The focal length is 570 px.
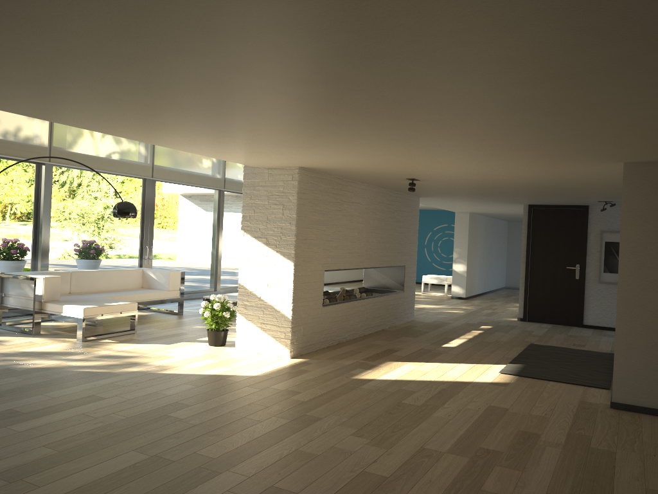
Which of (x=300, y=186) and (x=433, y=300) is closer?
(x=300, y=186)

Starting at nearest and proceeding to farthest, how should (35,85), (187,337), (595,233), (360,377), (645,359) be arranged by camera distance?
1. (35,85)
2. (645,359)
3. (360,377)
4. (187,337)
5. (595,233)

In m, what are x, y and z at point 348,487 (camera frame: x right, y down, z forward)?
(0.10, 1.25, 2.87)

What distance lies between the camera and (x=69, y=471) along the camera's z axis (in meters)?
2.90

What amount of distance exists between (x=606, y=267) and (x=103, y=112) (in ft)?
26.2

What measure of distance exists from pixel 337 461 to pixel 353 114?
76.9 inches

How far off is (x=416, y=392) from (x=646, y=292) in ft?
6.44

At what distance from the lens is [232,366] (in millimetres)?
5327

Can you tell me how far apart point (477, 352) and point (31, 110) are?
5162 millimetres

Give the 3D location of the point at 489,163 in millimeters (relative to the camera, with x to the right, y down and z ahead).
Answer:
(1389, -658, 4938)

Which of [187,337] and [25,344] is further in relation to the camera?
[187,337]

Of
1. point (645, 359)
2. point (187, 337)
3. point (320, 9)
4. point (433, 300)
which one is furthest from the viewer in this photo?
point (433, 300)

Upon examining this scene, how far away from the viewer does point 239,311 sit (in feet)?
20.0

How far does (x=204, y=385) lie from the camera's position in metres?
4.64

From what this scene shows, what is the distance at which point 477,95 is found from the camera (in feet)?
8.83

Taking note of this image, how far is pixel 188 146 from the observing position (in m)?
4.78

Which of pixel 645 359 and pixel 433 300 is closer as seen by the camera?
pixel 645 359

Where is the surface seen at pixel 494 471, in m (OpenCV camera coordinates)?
(0.92, 1.28, 3.16)

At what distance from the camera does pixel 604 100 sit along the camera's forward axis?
2.67m

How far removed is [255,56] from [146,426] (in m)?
2.49

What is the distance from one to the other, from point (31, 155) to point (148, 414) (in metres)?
5.10

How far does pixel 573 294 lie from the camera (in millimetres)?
9190

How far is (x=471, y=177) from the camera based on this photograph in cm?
605
